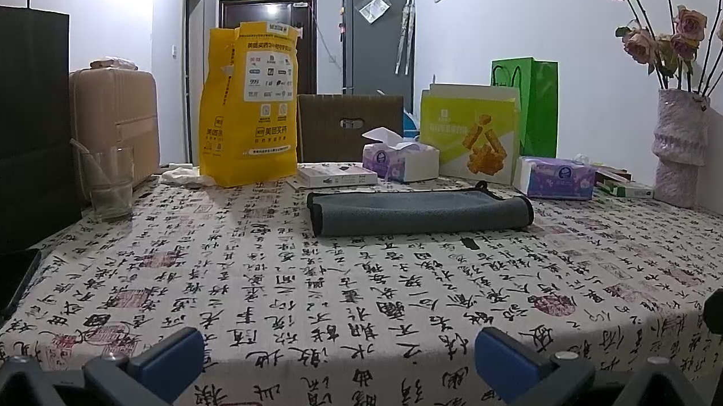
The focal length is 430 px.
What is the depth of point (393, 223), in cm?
51.0
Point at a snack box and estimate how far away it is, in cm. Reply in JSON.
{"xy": [470, 132], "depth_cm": 82.4}
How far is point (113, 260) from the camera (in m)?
0.424
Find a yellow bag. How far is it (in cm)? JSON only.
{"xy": [249, 104], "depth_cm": 73.3}
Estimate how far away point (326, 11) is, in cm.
464.3
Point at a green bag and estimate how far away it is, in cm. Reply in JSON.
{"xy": [533, 107], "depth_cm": 81.4}
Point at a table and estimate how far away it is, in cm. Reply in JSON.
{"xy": [343, 302], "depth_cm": 34.9}
